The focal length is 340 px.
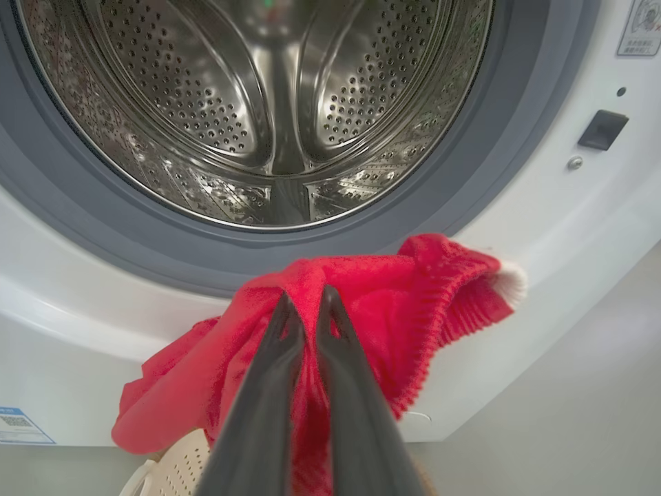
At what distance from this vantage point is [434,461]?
47.6 centimetres

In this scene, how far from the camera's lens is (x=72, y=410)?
1.080ft

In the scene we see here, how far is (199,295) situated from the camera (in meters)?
0.258

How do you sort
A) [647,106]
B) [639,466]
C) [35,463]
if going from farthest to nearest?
[639,466], [35,463], [647,106]

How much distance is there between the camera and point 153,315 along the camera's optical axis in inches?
10.47

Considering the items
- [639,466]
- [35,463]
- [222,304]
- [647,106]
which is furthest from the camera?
[639,466]

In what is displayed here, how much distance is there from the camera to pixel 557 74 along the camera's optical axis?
0.168 meters

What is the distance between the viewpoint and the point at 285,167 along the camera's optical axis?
543 millimetres

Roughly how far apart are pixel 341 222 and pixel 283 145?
0.291 metres

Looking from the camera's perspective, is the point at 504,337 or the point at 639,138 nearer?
the point at 639,138

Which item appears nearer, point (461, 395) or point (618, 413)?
point (461, 395)

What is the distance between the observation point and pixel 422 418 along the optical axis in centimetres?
41.0

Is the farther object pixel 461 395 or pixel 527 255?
pixel 461 395

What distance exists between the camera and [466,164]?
0.214 m

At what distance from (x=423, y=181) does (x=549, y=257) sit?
0.105 m

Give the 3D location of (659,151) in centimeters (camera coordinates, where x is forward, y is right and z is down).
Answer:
(19.5, 19.0, -5.5)

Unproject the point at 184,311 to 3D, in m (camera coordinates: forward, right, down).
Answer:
(0.268, -0.119, 0.053)

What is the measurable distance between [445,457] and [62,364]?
1.599 ft

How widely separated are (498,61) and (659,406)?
787 millimetres

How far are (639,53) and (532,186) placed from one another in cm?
8.3

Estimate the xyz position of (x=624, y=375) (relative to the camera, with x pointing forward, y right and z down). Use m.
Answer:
(0.671, 0.575, 0.249)

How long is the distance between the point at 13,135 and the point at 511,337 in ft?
1.269

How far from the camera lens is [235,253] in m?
0.272
